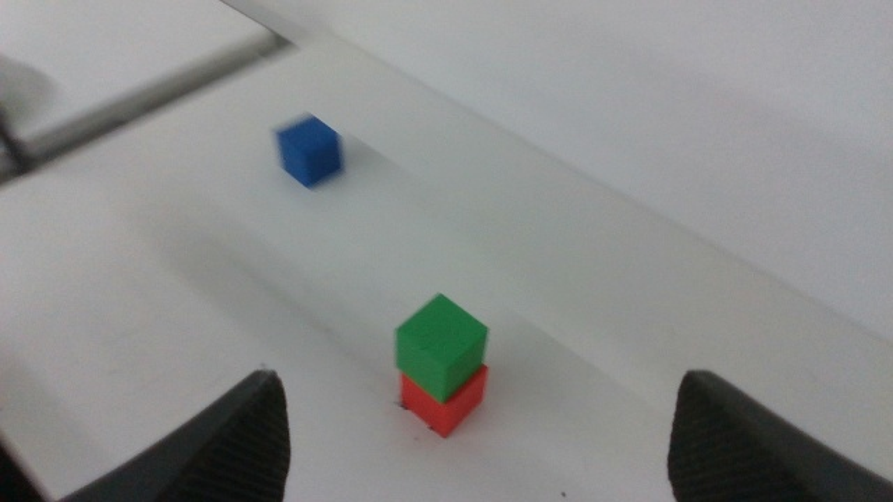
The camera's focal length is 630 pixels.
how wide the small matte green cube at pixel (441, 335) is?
70 mm
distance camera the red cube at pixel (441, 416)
496 mm
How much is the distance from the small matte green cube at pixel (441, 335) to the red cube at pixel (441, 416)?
78 mm
